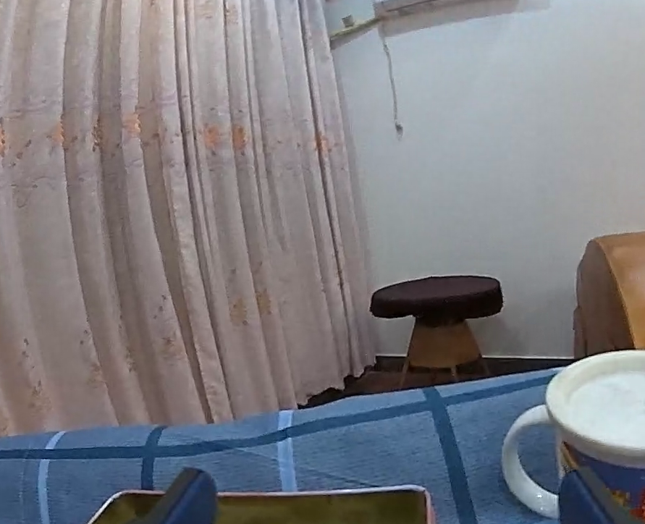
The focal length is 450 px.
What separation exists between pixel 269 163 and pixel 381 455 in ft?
6.14

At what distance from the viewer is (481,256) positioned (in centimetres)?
232.8

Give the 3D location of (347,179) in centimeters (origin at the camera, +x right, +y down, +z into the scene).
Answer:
(13.3, -46.2, 246.1)

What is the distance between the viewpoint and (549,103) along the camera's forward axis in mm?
1997

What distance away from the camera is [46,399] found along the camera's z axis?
1.02 m

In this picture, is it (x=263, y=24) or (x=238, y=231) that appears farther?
(x=263, y=24)

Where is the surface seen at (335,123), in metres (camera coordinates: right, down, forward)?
(0.054, -0.772, 2.382)

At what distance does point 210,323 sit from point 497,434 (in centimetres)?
140.6

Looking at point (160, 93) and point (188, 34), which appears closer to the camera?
point (160, 93)

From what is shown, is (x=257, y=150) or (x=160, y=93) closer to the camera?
(x=160, y=93)

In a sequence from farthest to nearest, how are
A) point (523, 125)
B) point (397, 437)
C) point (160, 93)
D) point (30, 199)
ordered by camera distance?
point (523, 125), point (160, 93), point (30, 199), point (397, 437)

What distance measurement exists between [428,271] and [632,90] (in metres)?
1.55

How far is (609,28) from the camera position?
173.7 centimetres

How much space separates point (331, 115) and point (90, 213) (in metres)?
1.50

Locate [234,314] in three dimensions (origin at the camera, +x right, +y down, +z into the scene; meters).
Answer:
(-0.343, 0.194, 1.688)

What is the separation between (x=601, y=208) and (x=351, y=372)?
5.310 ft

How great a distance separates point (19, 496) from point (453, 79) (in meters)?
2.49

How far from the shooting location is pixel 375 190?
2562mm

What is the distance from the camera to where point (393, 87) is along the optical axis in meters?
2.40

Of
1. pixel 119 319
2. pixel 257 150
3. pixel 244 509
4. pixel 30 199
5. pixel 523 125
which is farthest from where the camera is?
pixel 523 125

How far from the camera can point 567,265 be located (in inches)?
82.31

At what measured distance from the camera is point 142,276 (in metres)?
1.32

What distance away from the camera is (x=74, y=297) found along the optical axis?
1127mm
